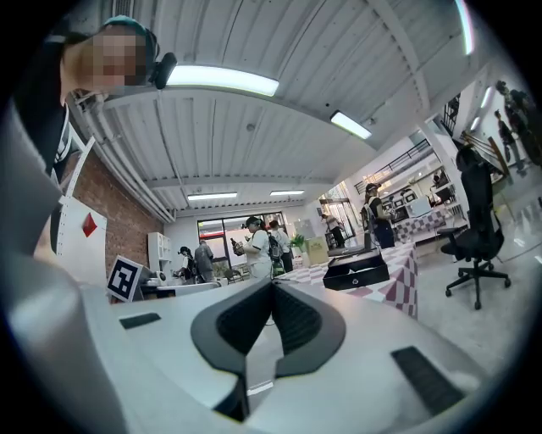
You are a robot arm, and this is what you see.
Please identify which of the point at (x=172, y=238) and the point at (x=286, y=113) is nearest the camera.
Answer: The point at (x=286, y=113).
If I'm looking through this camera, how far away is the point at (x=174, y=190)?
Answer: 9.3 feet.
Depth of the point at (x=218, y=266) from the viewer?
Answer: 13.7 feet.
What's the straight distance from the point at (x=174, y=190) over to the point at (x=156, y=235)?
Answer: 4.0 feet.
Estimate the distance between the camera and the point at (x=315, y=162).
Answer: 10.8 feet.
